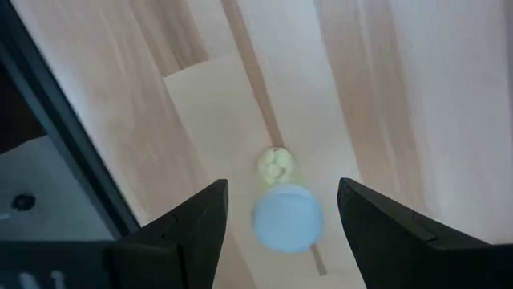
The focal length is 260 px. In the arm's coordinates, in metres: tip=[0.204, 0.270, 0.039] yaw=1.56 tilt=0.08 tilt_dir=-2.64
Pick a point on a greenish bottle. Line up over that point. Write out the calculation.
Greenish bottle: pixel (286, 216)
Going straight down, the gripper lands at: (284, 189)
Gap right in the picture ≈ 0.000 m
Gap up in the picture ≈ -0.002 m
Picture right, in the arm's axes = (cos(yaw), sin(yaw)) = (cos(1.56), sin(1.56)) = (0.011, 1.000)
Picture up, in the arm's axes = (-sin(yaw), cos(yaw)) = (-1.000, 0.011)
Move = gap right × picture right + gap up × picture up = 0.000 × (0.011, 1.000) + (-0.002) × (-1.000, 0.011) = (0.002, 0.000) m
Target = tip + move = (0.204, 0.270) + (0.002, 0.000) = (0.206, 0.270) m
Length of the move = √(0.002² + 0.000²) = 0.002 m
Lined up already (within 0.02 m)? 0.002 < 0.02, so yes
